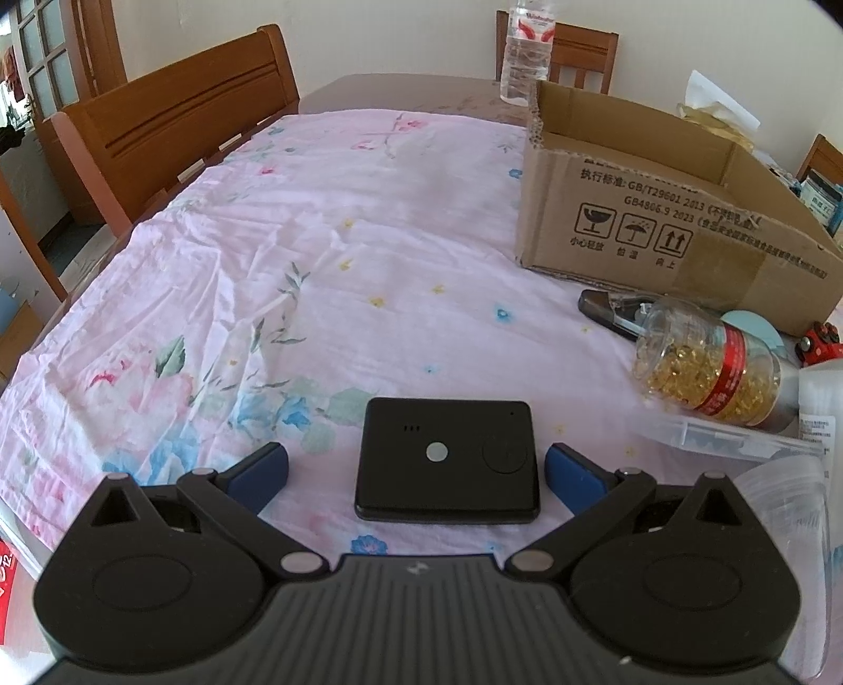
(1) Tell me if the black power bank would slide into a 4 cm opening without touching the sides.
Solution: No.
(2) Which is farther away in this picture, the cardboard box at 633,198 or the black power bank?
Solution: The cardboard box.
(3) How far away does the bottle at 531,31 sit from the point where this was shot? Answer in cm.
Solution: ~36.2 cm.
